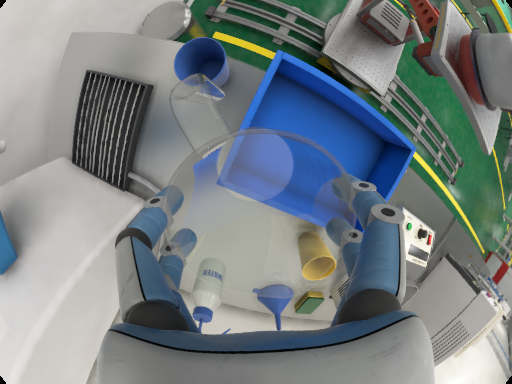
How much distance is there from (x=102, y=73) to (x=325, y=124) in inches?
18.88

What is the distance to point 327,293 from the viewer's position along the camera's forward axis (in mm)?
541

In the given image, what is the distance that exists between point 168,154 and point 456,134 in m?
2.299

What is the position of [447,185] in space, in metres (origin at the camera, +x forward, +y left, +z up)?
(1.256, -1.999, 0.068)

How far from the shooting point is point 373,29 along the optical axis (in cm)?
57.4

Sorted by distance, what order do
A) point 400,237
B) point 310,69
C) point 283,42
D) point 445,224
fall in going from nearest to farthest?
1. point 400,237
2. point 310,69
3. point 445,224
4. point 283,42

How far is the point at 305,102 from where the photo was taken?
1.033 feet

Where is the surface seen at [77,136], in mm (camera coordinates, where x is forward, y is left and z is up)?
(311, 448, 139)

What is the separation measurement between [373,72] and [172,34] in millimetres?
967

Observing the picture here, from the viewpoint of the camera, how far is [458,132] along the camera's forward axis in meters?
1.029

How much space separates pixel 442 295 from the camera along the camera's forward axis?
1.420 ft

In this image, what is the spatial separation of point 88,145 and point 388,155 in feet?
2.214

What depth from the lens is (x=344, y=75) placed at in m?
0.752

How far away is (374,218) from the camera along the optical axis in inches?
2.77

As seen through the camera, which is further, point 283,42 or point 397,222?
point 283,42

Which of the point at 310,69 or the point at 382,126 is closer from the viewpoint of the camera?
the point at 310,69

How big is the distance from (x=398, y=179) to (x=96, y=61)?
698mm

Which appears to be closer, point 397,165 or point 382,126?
point 382,126

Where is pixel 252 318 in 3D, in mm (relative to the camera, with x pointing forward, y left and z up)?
(560, 12, -441)

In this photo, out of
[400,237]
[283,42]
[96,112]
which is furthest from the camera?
[283,42]

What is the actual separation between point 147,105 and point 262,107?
23.2cm

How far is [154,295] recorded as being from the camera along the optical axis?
4.3 cm

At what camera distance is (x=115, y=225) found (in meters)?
0.274
